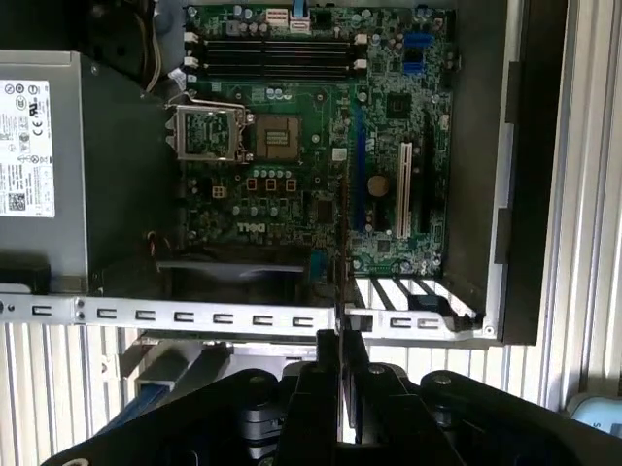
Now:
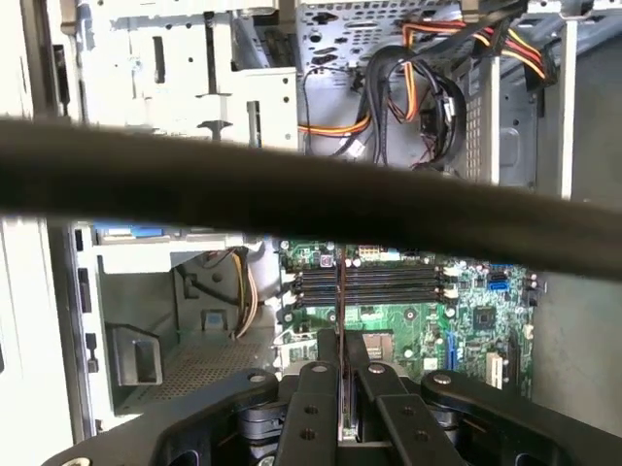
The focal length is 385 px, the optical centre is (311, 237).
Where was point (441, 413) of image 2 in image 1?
on the gripper
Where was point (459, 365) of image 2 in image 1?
[369, 158]
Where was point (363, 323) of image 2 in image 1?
[270, 104]
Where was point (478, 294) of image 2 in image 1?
[393, 79]
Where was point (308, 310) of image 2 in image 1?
[213, 85]
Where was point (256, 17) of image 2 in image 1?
out of view
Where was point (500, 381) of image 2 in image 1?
[409, 168]
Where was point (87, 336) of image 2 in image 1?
out of view
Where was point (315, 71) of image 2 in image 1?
out of view
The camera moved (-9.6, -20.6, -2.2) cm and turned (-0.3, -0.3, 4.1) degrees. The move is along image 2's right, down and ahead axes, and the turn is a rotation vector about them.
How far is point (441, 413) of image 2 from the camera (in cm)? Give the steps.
In image 1: it moves with the camera, so can't triangulate
Estimated depth: about 10.5 cm
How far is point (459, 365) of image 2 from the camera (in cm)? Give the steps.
In image 1: (369, 158)
Lens distortion: small
Corrected for the turn = (369, 158) rotated by (0.3, 0.3, -4.1) degrees = (365, 152)
Disparity in y = 152 - 365 = -213 px
Pixels from centre = 152 - 237 = -85 px
Depth = (focal length * move down - pixels from centre * move ahead) / disparity = (385 * (-20.6) - (-85) * (-2.2)) / (-213) = (-7931 - 187) / (-213) = -8118 / (-213) = 38.1 cm
